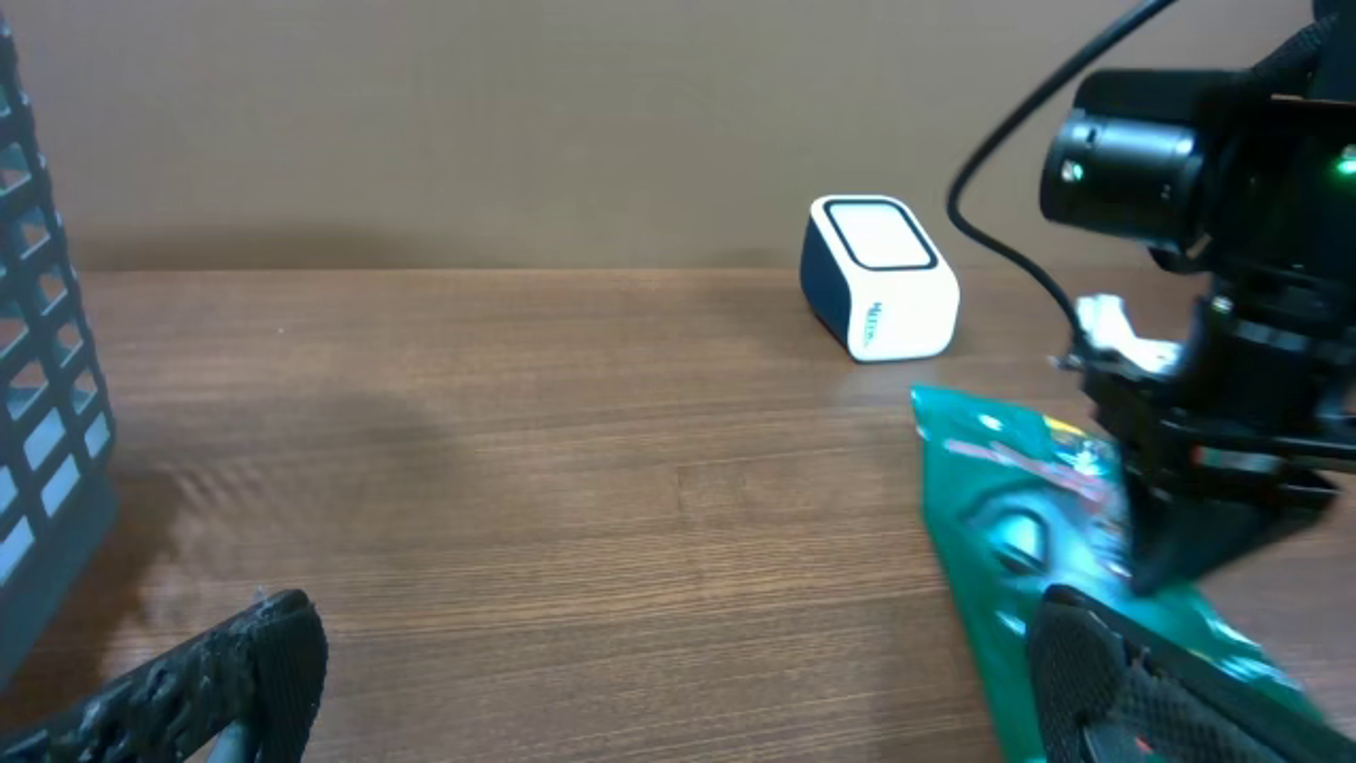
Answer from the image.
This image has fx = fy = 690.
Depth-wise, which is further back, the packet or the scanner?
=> the scanner
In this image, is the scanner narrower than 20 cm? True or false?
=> true
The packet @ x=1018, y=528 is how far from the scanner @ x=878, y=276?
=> 20.0 cm
